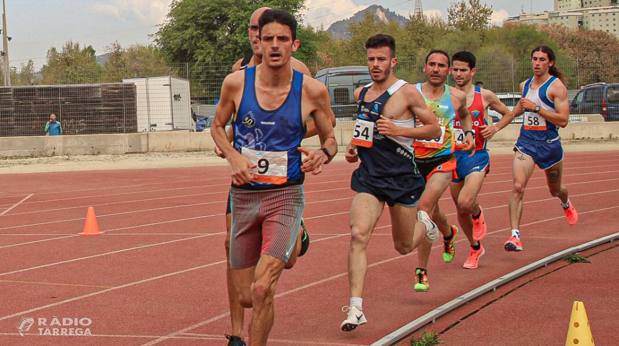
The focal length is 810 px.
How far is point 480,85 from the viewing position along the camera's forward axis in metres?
19.5

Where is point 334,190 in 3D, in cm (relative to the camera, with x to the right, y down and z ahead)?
(47, 34, 1513)

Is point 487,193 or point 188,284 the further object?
point 487,193

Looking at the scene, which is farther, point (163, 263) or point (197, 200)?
point (197, 200)

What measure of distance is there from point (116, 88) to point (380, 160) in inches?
917

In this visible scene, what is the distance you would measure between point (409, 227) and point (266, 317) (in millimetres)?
1823

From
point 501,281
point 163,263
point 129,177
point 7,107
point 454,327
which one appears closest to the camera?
point 454,327

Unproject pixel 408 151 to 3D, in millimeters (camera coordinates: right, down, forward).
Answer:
(720, -158, 5871)

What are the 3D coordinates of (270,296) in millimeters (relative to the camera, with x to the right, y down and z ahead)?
(-213, 668, 4371)

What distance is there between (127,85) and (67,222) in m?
16.8

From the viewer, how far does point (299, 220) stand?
4.59m

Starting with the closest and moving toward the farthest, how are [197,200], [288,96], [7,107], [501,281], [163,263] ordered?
[288,96] < [501,281] < [163,263] < [197,200] < [7,107]

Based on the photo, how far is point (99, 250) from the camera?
9039 millimetres

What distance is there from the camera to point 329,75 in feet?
88.6

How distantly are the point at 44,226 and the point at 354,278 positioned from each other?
279 inches

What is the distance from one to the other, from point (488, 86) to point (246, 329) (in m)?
22.6

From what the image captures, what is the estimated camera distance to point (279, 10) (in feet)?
15.1

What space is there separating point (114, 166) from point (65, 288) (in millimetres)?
15479

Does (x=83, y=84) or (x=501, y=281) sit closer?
(x=501, y=281)

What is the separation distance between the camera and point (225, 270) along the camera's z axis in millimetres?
7684

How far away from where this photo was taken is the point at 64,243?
9617mm

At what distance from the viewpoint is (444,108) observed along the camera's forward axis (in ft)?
23.4

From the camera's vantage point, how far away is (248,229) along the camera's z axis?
4.58m
